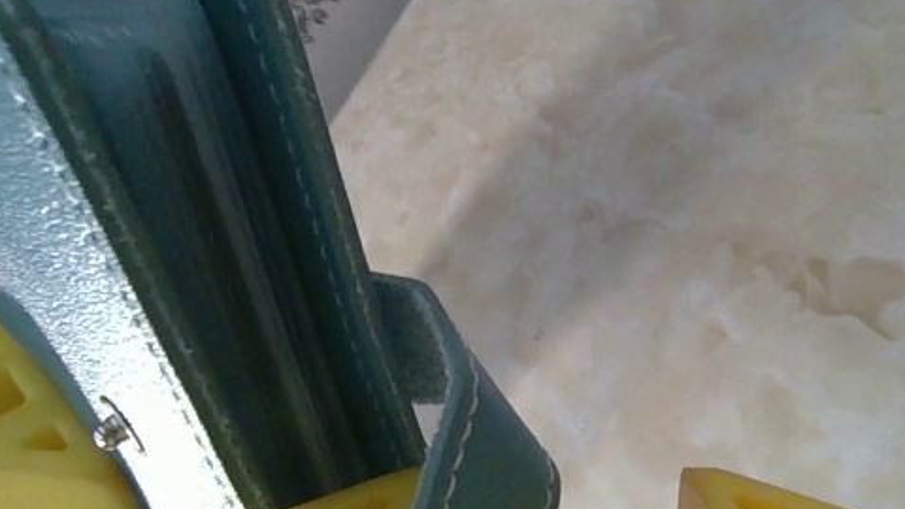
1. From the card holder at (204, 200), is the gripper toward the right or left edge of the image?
right
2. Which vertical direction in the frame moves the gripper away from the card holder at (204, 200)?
down
